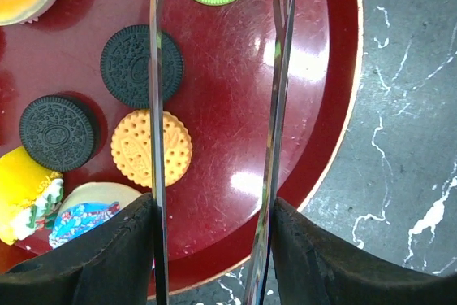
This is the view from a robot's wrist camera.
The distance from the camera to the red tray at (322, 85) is 20.1 cm.
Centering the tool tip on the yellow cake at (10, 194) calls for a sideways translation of 11.2 cm left.
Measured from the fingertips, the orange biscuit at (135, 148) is 7.7 cm away.
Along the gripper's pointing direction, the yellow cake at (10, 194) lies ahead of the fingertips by 2.7 cm.
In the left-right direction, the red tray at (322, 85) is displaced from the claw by 6.2 cm right.
